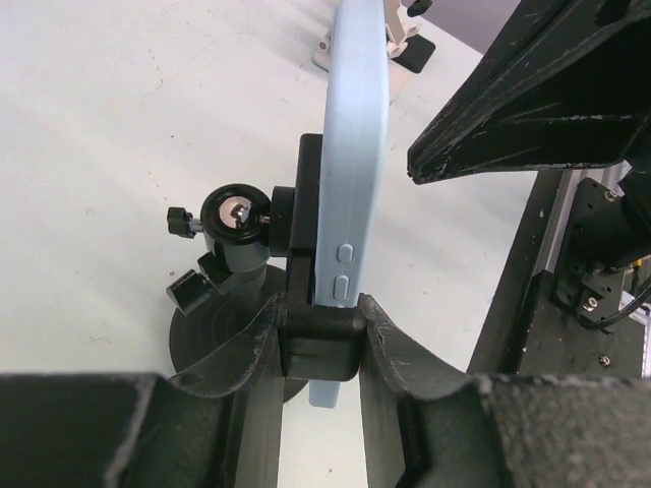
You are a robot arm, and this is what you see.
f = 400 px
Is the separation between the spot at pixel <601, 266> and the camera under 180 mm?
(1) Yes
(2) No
2

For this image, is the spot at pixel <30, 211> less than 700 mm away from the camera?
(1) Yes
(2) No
1

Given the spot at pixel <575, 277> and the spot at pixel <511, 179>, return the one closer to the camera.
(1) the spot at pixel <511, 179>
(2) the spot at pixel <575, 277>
2

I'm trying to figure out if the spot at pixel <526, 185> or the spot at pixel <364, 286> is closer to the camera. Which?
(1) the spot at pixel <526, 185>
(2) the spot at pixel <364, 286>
2

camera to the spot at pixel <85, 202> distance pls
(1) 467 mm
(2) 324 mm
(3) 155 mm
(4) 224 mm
2

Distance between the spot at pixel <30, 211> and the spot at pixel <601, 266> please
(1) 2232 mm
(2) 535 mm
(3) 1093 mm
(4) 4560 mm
2

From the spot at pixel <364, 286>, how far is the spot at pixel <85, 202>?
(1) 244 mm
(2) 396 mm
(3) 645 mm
1

